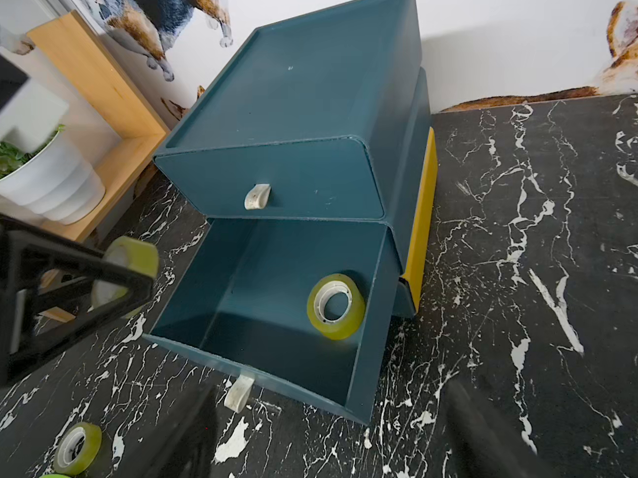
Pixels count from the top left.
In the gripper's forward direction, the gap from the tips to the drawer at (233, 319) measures 18.7cm.
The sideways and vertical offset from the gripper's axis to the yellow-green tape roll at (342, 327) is 0.6cm right and 11.3cm down.
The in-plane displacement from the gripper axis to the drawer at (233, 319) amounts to 10.1cm left and 15.1cm down.
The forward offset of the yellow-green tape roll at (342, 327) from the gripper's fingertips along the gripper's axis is 13.9cm.
